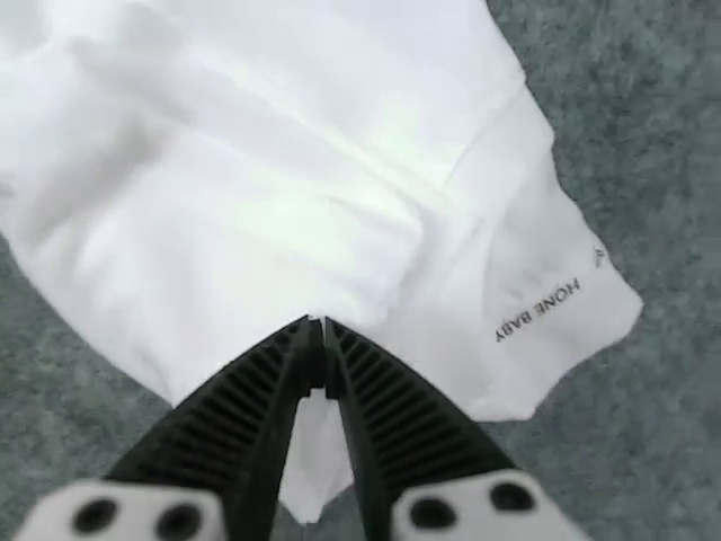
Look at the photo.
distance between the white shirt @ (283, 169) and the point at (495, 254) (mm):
64
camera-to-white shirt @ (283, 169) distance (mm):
138
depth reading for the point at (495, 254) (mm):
146
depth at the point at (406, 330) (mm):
148
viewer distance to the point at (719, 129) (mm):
168
